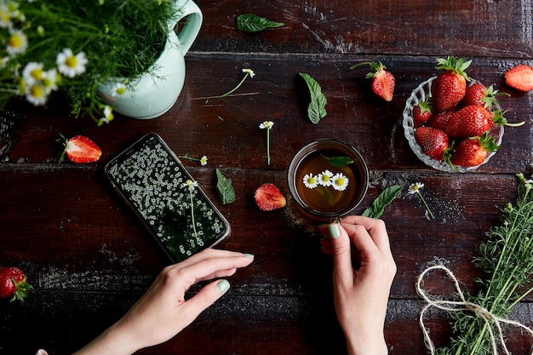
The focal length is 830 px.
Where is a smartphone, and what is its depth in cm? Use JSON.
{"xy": [166, 197], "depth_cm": 94.2}
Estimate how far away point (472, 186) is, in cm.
94.7
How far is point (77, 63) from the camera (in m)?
0.737
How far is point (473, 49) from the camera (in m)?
0.958
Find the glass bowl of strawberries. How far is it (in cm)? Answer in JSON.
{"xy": [452, 128], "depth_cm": 90.1}
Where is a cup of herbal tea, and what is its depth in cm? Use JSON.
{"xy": [328, 179], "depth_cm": 93.5}
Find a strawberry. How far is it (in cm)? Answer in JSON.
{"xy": [449, 83], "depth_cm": 89.6}
